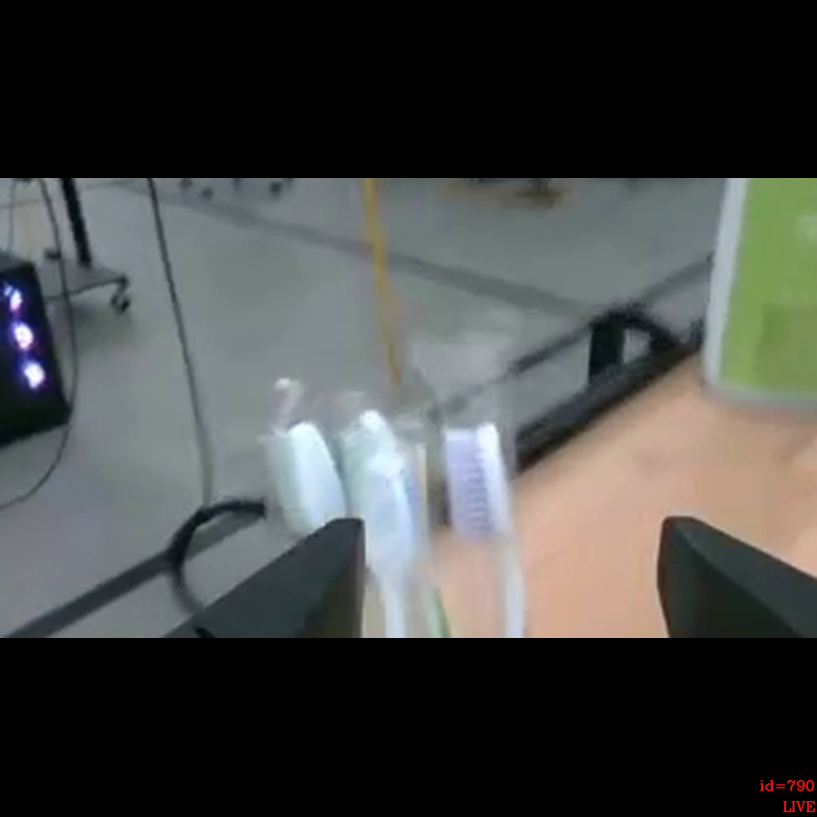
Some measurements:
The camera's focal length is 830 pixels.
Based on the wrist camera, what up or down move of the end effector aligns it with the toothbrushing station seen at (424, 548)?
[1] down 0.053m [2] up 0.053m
1

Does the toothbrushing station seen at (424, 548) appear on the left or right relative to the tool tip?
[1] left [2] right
1

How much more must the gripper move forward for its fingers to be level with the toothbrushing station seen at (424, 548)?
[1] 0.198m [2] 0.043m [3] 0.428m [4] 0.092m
4

